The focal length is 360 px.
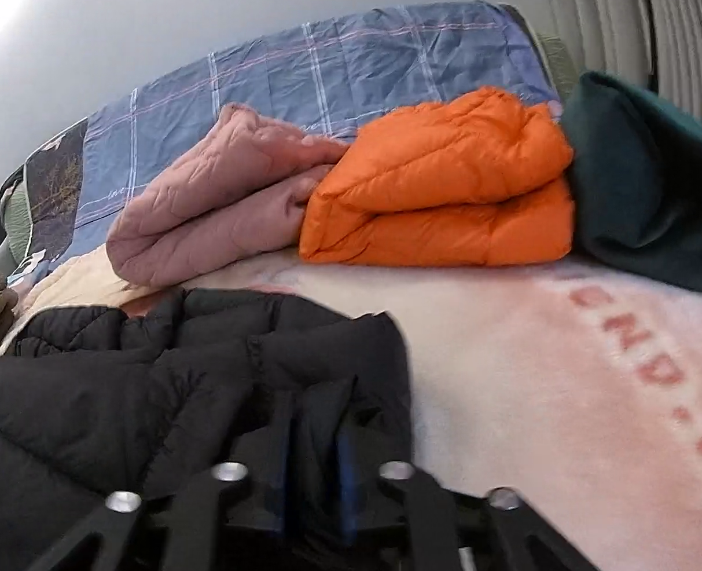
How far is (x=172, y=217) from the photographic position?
299mm

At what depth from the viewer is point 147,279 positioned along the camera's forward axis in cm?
31.5

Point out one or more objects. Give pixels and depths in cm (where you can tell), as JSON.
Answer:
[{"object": "orange puffer", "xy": [435, 195], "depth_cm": 23.1}, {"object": "dark green garment", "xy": [668, 195]}]

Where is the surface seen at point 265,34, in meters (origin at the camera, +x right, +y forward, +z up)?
(-0.245, 0.920, 0.811)

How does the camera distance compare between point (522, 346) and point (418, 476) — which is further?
point (522, 346)

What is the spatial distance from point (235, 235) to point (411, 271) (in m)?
0.150

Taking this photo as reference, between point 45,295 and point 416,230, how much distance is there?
75.8cm

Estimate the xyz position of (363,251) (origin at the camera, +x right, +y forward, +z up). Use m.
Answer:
(0.009, 0.257, 0.025)

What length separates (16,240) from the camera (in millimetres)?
1048

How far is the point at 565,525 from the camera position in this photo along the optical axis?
0.095 m

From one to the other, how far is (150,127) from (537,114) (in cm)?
111.4

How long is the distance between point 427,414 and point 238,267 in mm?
222

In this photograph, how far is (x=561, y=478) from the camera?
0.112 m

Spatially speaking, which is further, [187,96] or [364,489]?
[187,96]

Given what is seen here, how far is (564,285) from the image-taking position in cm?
20.4

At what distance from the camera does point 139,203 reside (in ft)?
0.974

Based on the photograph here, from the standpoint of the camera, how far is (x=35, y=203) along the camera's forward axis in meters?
1.011

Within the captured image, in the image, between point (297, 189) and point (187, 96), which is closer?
point (297, 189)
